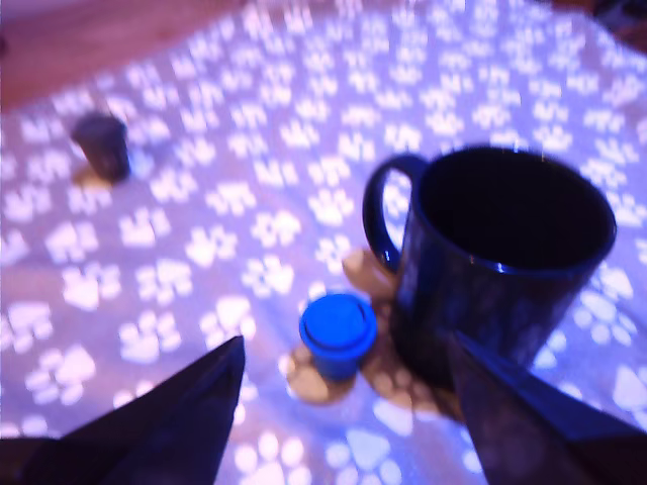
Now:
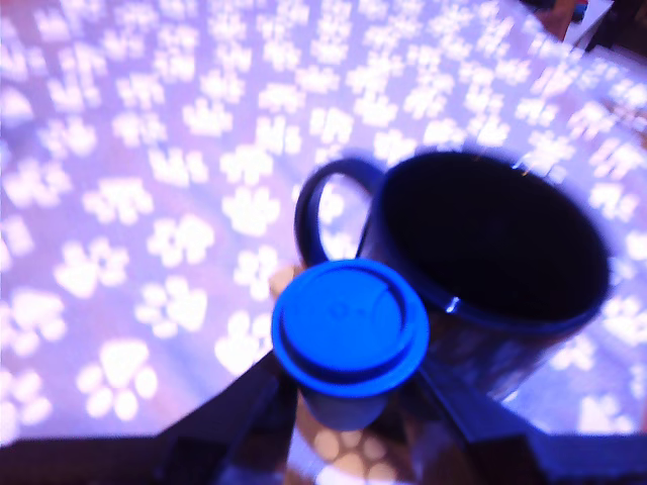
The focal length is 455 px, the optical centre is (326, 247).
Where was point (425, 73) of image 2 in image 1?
[494, 89]
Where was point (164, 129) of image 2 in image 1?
[265, 144]
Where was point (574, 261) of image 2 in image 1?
[588, 234]
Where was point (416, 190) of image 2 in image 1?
[457, 180]
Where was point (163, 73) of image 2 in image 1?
[266, 100]
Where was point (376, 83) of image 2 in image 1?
[446, 100]
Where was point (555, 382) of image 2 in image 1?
[590, 351]
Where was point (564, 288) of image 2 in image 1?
[580, 257]
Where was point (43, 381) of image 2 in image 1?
[176, 322]
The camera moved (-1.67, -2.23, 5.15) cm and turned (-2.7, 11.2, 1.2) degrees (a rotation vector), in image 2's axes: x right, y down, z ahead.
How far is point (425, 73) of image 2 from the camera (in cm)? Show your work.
Same point in image 1: (494, 89)
Lens distortion: small
With the camera's turn undone = (494, 89) rotated by (2.7, -11.2, -1.2) degrees = (397, 71)
Parallax in x = 397 − 425 = -28 px
Pixels from centre = 397 − 326 = 71 px
Depth = (focal length × move right − pixels from centre × move ahead) / parallax = (455 × (-1.67) − 71 × 5.15) / (-28) = (-759.85 − 365.65) / (-28) = -1125.5 / (-28) = 40.2 cm
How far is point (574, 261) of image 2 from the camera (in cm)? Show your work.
Same point in image 1: (588, 234)
Lens distortion: small
With the camera's turn undone = (588, 234) rotated by (2.7, -11.2, -1.2) degrees = (480, 210)
Parallax in x = 480 − 574 = -94 px
Pixels from centre = 480 − 326 = 154 px
Depth = (focal length × move right − pixels from centre × move ahead) / parallax = (455 × (-1.67) − 154 × 5.15) / (-94) = (-759.85 − 793.1) / (-94) = -1552.95 / (-94) = 16.5 cm
